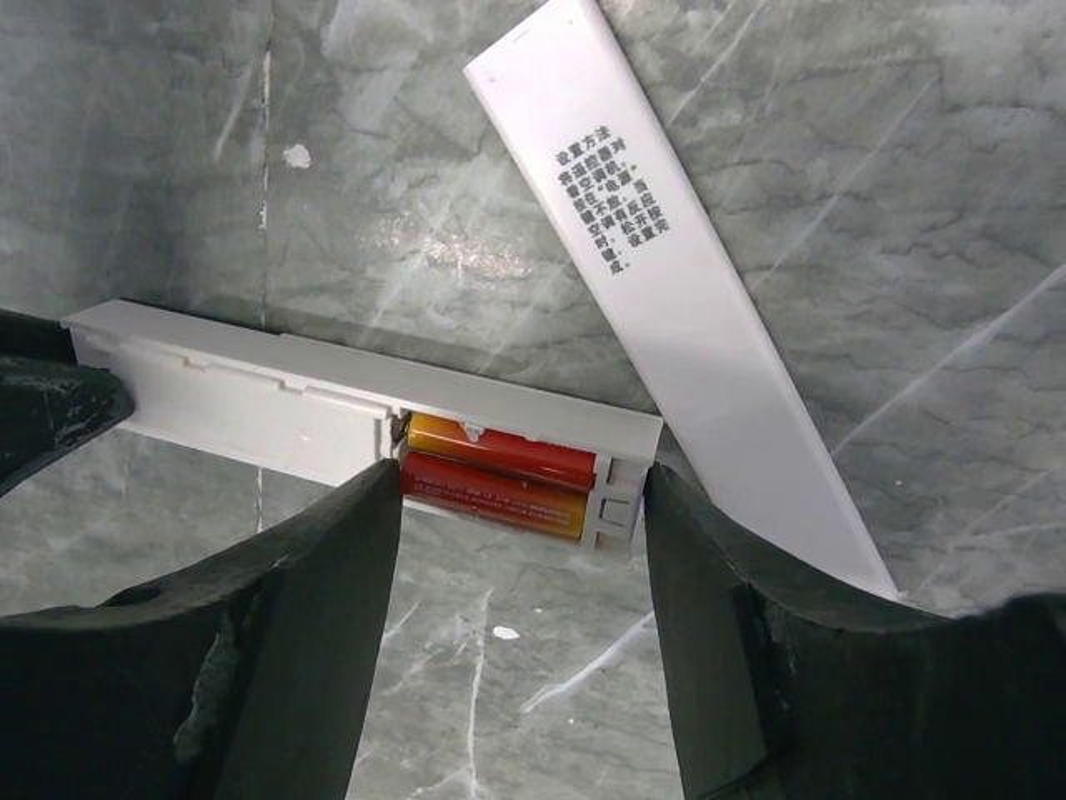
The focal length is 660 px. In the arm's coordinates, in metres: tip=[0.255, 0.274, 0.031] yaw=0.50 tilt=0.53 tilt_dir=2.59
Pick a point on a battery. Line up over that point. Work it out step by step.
Battery: pixel (568, 467)
Spot straight below the gripper: (521, 478)
Offset right in the image ≈ 0.012 m
Offset up in the image ≈ 0.008 m
Image right, in the arm's axes = (cos(yaw), sin(yaw)) = (cos(0.50), sin(0.50)) = (0.878, 0.479)
Image up, in the arm's axes = (-sin(yaw), cos(yaw)) = (-0.479, 0.878)
Move = offset right × image right + offset up × image up = 0.012 × (0.878, 0.479) + 0.008 × (-0.479, 0.878) = (0.007, 0.013) m
Goal = tip + move = (0.255, 0.274) + (0.007, 0.013) = (0.262, 0.287) m
Distance to move = √(0.007² + 0.013²) = 0.015 m
Already lined up (within 0.02 m)? 0.015 < 0.02, so yes
